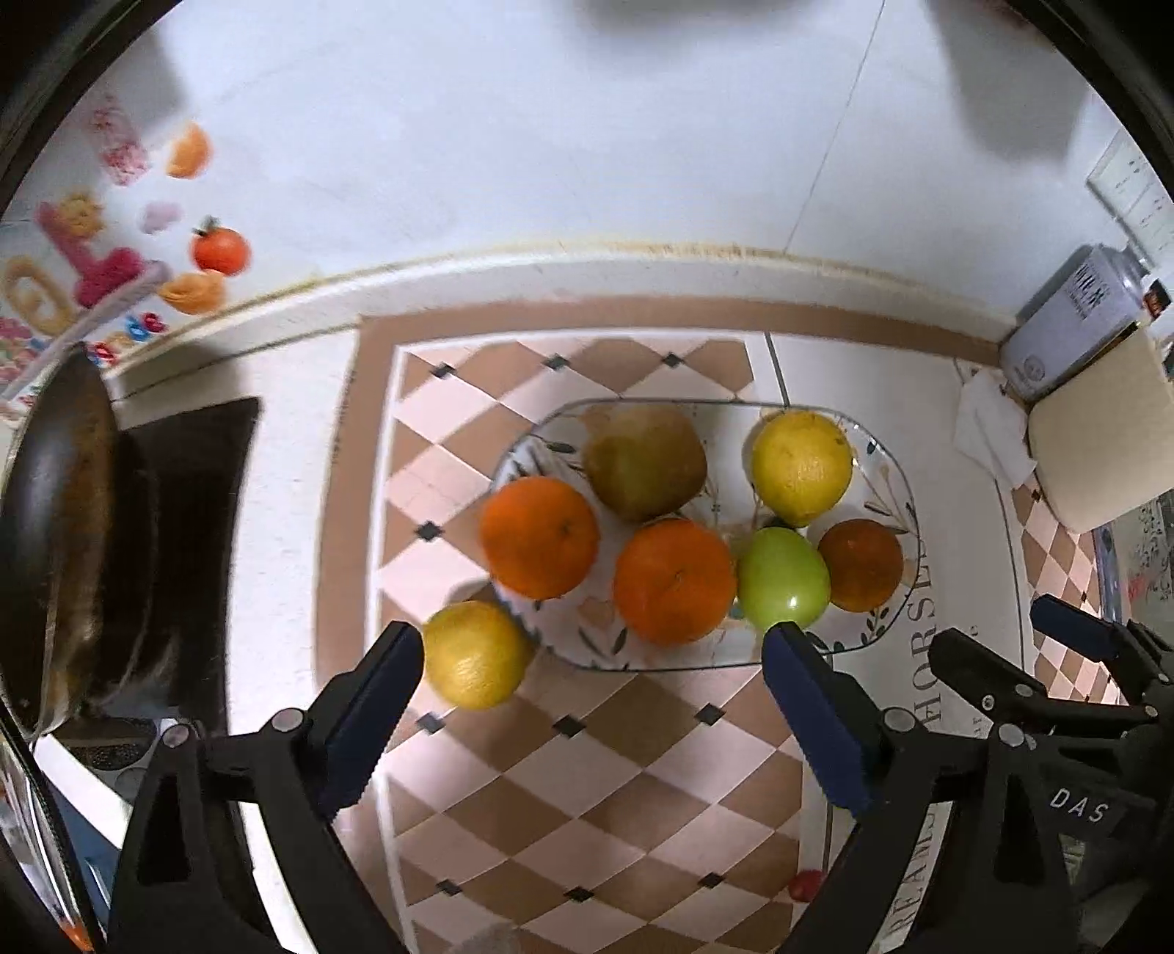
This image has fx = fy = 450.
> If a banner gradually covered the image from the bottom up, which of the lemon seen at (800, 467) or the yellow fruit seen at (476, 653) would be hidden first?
The yellow fruit.
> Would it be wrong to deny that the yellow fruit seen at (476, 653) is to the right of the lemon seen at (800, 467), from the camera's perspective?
No.
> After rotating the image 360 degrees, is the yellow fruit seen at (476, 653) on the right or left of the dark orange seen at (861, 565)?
Left.
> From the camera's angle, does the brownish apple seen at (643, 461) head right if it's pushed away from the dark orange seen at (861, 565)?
No.
